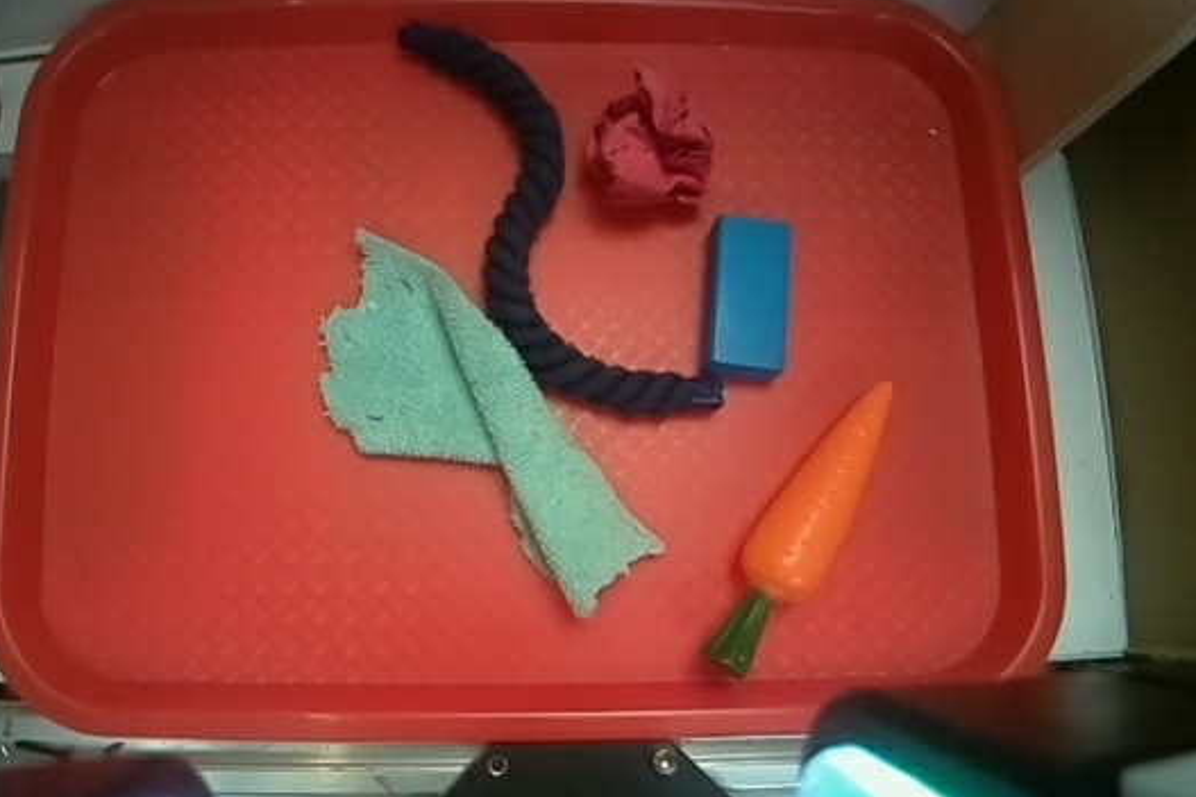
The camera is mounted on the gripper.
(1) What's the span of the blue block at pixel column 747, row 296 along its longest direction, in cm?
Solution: I'd say 6.8 centimeters.
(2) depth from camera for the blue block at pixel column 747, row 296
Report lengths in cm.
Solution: Looks like 30.4 centimeters.
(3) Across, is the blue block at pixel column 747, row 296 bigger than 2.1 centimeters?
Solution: yes
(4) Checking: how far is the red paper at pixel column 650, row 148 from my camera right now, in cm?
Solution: Looks like 30.2 centimeters.
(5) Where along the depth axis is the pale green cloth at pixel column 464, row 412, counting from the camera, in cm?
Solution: The pale green cloth at pixel column 464, row 412 sits about 30.4 centimeters away.
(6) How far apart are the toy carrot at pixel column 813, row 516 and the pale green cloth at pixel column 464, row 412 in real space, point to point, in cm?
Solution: The distance is about 14.4 centimeters.
